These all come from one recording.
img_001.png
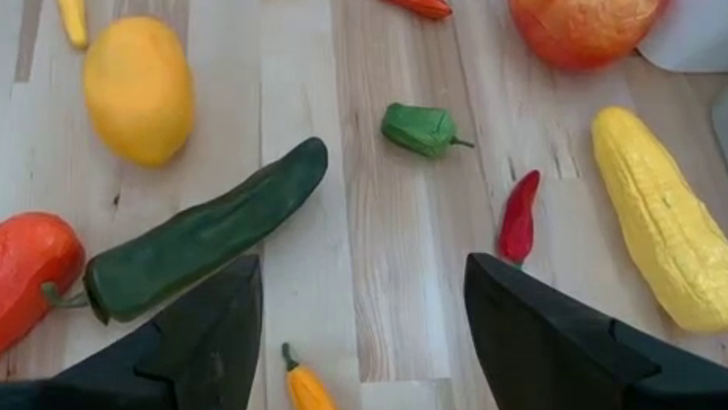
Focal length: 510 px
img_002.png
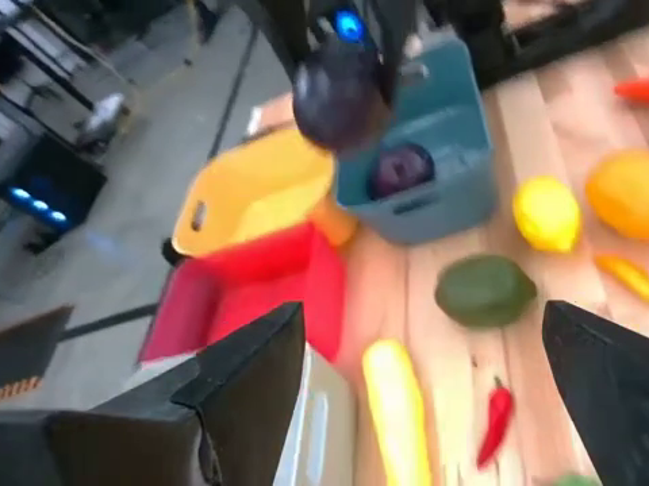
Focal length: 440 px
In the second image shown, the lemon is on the right.
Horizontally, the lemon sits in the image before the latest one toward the left.
